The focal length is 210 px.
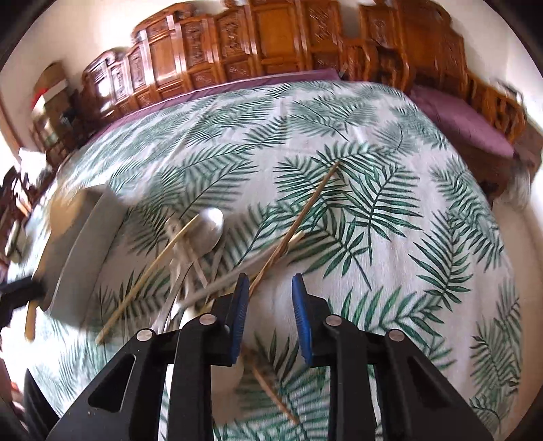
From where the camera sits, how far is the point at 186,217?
22.7cm

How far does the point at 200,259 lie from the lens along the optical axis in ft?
0.631

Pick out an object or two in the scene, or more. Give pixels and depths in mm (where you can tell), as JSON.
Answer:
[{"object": "pale chopstick", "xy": [149, 270], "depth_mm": 193}, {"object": "metal spoon", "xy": [211, 227], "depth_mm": 201}, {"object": "brown chopstick", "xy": [305, 206], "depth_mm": 205}, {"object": "grey tray", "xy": [81, 244]}]

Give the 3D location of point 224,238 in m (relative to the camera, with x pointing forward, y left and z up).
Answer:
(0.202, 0.045, -0.009)

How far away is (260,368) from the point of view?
0.130 metres

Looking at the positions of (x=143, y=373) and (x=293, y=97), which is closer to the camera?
(x=143, y=373)

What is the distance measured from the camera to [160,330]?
0.490ft

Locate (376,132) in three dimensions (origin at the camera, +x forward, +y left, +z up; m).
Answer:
(0.274, -0.168, 0.153)

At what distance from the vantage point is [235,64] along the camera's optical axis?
88.0 centimetres

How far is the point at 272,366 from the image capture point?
13.0 centimetres

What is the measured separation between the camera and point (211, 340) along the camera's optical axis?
69 mm

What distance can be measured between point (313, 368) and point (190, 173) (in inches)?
10.86

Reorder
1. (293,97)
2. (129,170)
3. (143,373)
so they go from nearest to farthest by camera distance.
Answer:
(143,373), (129,170), (293,97)

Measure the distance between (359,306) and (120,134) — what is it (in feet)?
2.520

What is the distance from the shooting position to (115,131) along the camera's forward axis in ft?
1.816

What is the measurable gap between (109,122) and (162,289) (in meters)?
1.828

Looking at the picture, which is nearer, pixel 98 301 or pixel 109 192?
pixel 98 301

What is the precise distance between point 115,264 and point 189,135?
26.7 cm
